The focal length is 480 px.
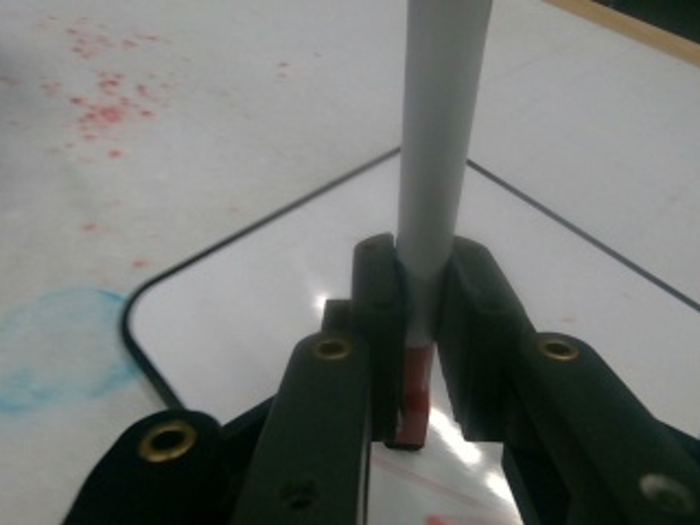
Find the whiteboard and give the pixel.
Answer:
[615, 362]

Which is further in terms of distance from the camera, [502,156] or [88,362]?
[502,156]

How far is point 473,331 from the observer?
0.074 meters

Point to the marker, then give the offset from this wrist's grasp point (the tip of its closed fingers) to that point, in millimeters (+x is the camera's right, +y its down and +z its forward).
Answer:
[440, 141], offset (-1, -25, -39)

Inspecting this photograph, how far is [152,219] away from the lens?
190 mm

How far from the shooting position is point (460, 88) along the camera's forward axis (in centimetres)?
6.7

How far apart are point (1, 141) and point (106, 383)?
0.140 m

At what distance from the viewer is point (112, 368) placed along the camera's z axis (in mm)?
149

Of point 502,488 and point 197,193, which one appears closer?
point 502,488

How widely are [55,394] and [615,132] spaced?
0.905 ft

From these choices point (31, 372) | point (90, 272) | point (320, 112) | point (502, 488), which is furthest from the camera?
point (320, 112)

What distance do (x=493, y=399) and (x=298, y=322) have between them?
91 millimetres

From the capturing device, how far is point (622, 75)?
29.2 cm

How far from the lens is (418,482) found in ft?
0.415

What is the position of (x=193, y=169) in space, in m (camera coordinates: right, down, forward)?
(-0.068, -0.041, 0.211)

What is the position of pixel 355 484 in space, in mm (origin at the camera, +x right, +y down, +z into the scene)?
(1, 23, 49)

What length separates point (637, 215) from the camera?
206 millimetres

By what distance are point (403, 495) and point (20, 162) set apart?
0.203m

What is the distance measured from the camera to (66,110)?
0.768ft
